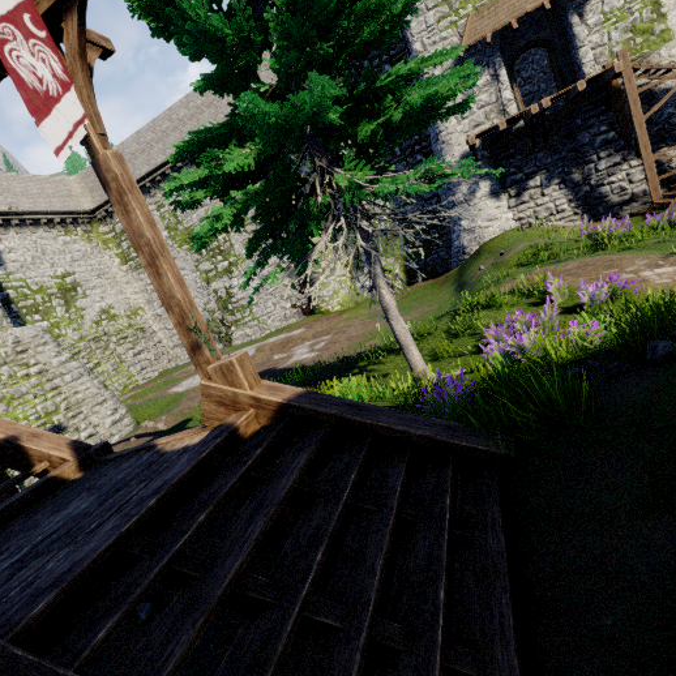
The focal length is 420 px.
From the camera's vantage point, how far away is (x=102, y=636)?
6.36 ft

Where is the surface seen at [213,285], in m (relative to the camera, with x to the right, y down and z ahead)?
(-9.26, -3.83, 31.11)

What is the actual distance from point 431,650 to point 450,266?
25.6m

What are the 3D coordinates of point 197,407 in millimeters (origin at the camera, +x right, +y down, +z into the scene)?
(-5586, 2811, 16378)

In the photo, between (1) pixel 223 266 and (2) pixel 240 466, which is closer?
(2) pixel 240 466

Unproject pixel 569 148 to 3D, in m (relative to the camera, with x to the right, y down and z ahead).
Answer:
(11.01, -8.97, 20.63)

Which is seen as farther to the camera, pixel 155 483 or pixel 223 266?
pixel 223 266

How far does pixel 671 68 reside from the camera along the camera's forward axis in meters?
17.3

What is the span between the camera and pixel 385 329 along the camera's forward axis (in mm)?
18899

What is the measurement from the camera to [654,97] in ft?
62.1

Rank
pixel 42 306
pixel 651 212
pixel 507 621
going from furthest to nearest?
pixel 42 306, pixel 651 212, pixel 507 621

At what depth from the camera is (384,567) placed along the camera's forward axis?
2.56 m

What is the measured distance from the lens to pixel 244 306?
30.9m

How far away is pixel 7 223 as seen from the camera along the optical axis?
85.7ft

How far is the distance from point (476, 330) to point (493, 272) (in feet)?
21.4

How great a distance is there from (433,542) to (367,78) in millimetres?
6814

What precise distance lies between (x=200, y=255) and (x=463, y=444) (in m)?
30.0

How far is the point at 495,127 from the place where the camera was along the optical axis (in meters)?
20.0

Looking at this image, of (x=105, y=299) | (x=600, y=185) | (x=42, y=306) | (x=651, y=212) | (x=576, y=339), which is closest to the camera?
(x=576, y=339)

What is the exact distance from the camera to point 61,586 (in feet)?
7.09

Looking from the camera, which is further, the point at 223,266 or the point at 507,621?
the point at 223,266

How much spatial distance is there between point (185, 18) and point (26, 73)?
2.70m

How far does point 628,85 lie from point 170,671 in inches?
915
